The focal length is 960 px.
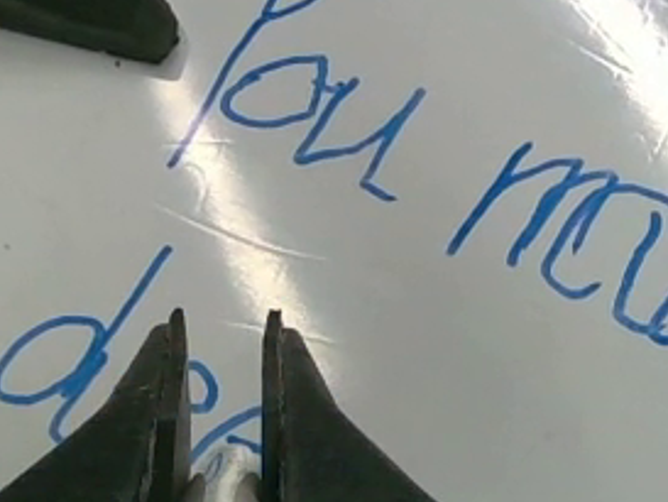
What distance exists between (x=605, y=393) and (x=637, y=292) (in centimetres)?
2.7

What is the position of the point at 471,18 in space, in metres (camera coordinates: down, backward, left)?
(-0.065, -0.269, -0.038)

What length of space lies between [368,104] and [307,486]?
0.19 metres

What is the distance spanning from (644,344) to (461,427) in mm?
49

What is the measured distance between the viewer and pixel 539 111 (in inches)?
10.25

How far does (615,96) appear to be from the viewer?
26.0cm

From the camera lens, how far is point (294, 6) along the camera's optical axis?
275mm

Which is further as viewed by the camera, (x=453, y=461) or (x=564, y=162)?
(x=564, y=162)

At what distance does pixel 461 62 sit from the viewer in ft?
0.87

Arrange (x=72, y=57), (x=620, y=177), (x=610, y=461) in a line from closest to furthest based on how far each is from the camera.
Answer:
(x=610, y=461) → (x=620, y=177) → (x=72, y=57)

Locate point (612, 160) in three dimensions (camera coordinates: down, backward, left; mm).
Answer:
(-24, -255, -72)

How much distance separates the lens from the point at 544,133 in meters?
0.26

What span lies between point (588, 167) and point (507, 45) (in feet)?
0.14

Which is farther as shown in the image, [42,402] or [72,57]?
[72,57]

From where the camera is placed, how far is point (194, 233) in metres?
0.26

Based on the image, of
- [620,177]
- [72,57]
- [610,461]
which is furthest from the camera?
[72,57]

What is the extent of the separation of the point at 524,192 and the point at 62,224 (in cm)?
12.5

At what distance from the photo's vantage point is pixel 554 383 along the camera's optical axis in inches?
9.43

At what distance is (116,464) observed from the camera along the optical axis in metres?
0.09

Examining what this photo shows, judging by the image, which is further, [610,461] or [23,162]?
[23,162]

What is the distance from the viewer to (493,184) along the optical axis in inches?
10.07

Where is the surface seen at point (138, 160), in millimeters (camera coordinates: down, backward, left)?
(-25, -266, 55)

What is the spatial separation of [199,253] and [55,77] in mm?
71
